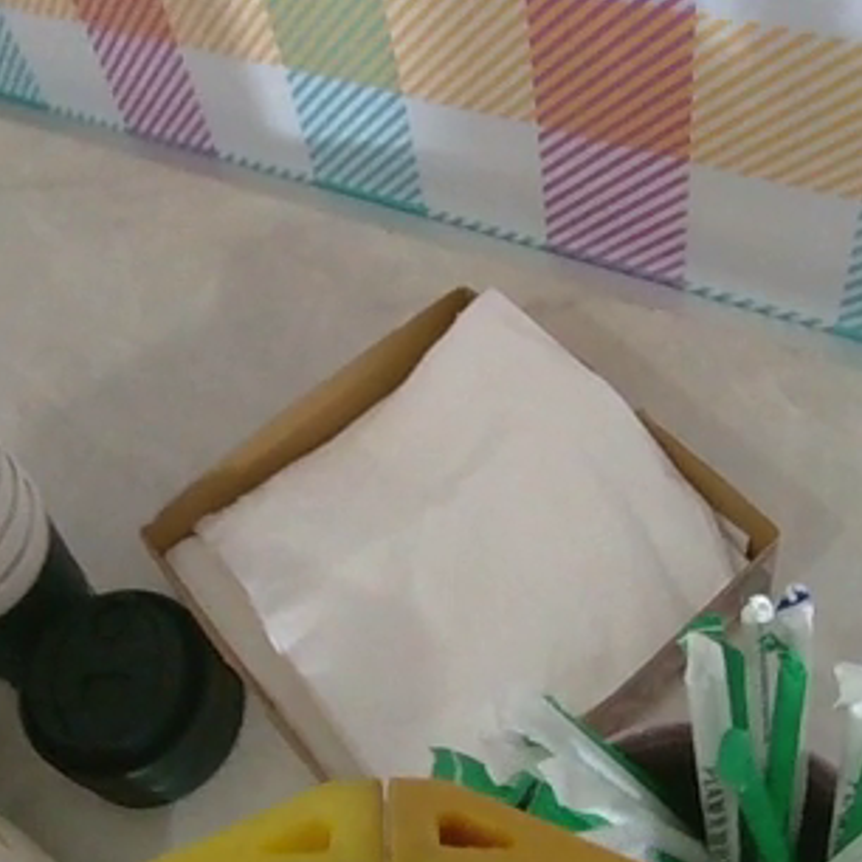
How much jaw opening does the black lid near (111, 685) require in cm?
8.5 cm
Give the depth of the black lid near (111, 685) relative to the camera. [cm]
48.0 cm
